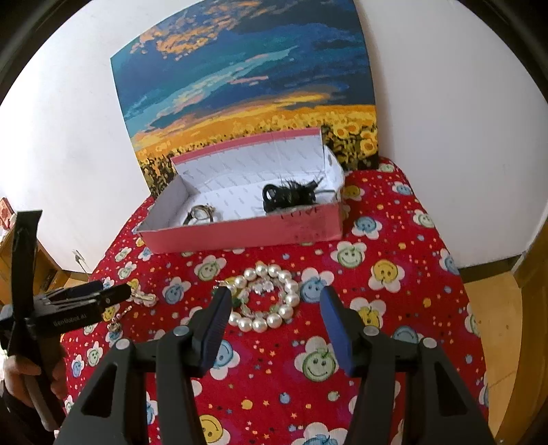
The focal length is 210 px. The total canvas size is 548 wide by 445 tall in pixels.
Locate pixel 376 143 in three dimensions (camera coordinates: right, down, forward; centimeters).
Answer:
(17.7, -16.4, 31.0)

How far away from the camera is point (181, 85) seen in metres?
0.28

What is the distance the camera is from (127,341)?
62mm

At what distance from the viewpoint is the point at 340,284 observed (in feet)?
0.64

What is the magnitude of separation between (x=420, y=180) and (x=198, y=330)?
509mm

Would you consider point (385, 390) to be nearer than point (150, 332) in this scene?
Yes

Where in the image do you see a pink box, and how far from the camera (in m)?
(247, 234), 0.236 m

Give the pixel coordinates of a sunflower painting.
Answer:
(247, 96)

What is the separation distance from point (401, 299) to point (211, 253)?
0.741ft

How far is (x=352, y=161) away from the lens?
33.9cm

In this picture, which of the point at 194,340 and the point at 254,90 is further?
the point at 254,90

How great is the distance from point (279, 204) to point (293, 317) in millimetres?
129

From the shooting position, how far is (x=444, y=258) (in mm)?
177

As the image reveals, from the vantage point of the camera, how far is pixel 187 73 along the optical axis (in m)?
0.27

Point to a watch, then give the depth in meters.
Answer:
[200, 214], 0.311 meters

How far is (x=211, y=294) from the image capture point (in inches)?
8.52

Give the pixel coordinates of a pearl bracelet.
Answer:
(265, 297)

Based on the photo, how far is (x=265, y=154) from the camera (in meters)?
0.34

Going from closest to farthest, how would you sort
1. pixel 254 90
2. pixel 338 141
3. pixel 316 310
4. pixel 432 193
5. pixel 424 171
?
pixel 316 310 → pixel 254 90 → pixel 338 141 → pixel 424 171 → pixel 432 193

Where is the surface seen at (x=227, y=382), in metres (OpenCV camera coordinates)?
(-0.040, 0.122, 0.143)

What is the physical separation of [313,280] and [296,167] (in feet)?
0.72
